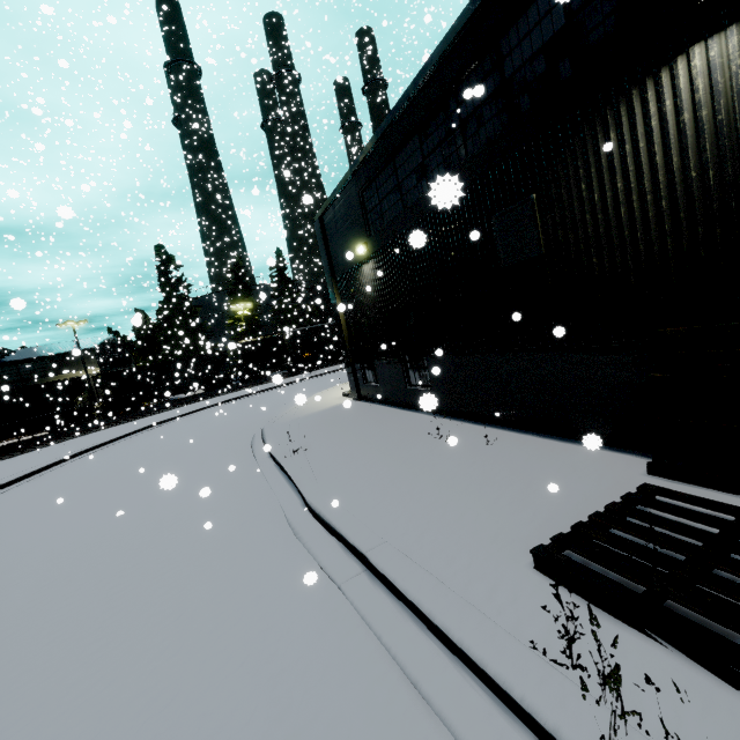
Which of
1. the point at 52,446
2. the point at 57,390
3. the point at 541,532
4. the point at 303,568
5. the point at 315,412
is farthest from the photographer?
the point at 57,390

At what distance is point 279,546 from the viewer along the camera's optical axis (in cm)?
575

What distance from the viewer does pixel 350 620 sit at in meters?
3.92

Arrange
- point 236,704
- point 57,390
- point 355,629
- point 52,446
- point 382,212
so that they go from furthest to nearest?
point 57,390, point 52,446, point 382,212, point 355,629, point 236,704

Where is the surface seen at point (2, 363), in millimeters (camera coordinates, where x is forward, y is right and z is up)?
(37094, -36804, 638)

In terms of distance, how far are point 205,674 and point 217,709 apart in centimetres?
47

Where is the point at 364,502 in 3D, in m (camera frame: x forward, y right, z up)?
(6.04, -0.08, -2.16)

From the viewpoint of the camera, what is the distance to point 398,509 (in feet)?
18.2

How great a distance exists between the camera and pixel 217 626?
4.25m

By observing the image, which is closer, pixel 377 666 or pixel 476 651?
pixel 476 651

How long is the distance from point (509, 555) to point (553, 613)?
0.84 m

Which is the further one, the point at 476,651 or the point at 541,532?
the point at 541,532

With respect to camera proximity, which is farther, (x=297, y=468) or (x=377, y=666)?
(x=297, y=468)

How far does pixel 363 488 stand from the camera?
21.7 ft

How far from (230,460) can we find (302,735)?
31.0 ft

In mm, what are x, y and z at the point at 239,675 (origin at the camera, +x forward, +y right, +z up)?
(3525, -1239, -2914)

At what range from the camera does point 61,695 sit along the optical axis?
12.3ft

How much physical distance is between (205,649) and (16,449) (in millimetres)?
29513

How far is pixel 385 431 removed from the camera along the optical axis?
10.0 metres

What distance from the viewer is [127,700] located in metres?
3.52

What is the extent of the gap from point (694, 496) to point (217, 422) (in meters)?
19.9

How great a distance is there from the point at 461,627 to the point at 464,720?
2.00ft

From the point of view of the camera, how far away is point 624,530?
371 centimetres
